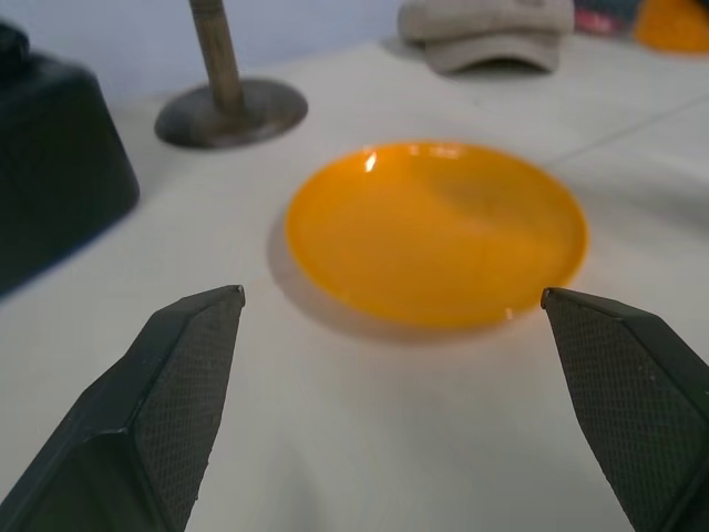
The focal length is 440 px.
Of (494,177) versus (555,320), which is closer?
(555,320)

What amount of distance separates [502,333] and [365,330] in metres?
0.072

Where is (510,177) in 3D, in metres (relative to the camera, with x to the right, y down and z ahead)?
(0.115, -0.068, 0.326)

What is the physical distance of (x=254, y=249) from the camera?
0.973 ft

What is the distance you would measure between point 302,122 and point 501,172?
207mm

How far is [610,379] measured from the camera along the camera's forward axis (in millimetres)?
76

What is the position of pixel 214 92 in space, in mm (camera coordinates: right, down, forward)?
(-140, -173, 426)

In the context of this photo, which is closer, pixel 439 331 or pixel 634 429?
pixel 634 429

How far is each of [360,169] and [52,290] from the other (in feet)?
0.754

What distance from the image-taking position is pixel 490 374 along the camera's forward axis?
0.208 m

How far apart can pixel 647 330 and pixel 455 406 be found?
0.136m

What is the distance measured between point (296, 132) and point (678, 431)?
1.337ft

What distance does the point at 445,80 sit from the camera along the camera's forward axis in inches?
19.48

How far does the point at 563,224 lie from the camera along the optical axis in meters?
0.281

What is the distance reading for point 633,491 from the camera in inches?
2.72

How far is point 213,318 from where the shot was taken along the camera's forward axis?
0.266ft

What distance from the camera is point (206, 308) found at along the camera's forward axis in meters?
0.079

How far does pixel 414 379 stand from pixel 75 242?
10.04 inches

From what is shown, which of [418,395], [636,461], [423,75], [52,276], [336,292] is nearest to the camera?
[636,461]

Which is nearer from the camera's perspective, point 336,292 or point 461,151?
point 336,292

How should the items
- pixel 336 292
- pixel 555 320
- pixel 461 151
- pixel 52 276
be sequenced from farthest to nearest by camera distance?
pixel 461 151
pixel 52 276
pixel 336 292
pixel 555 320

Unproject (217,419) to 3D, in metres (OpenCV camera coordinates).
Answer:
(-0.027, 0.029, 0.084)

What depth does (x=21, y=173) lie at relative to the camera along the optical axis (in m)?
0.264
